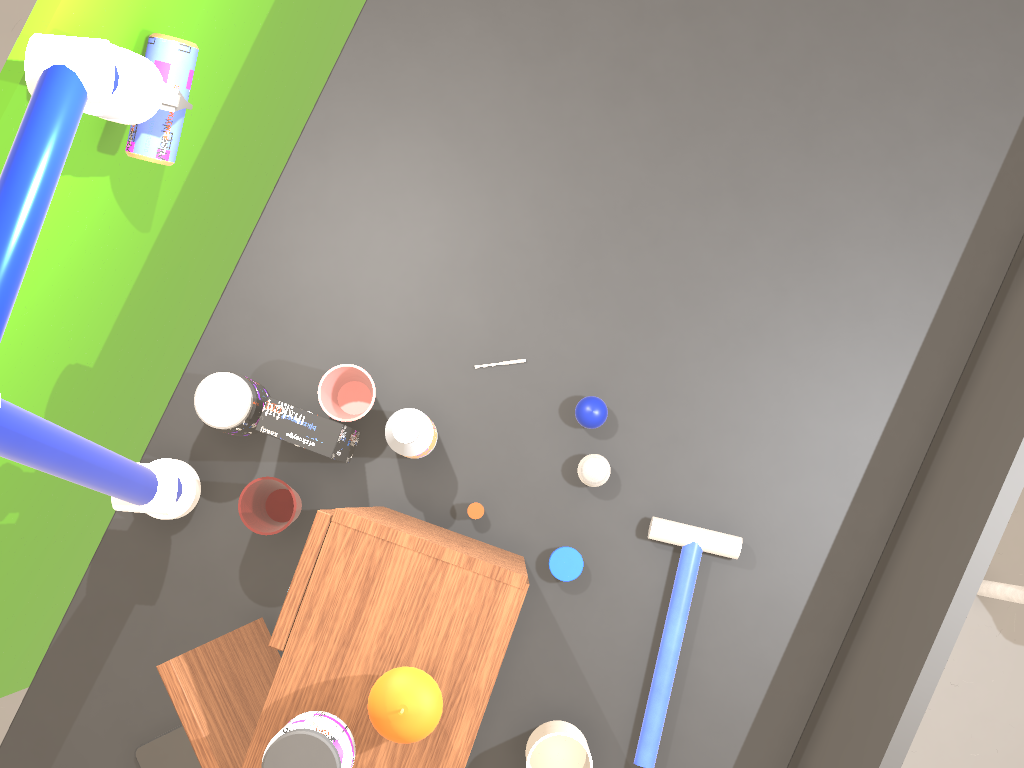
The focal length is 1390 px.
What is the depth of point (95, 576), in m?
1.69
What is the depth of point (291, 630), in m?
1.24
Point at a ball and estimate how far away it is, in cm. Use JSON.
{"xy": [594, 470], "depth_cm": 165.9}
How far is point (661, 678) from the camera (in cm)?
165.3
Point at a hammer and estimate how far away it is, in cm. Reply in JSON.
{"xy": [676, 620], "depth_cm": 165.8}
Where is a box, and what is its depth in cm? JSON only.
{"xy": [307, 430], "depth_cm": 152.3}
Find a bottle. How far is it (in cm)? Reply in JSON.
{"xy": [411, 433], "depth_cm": 155.6}
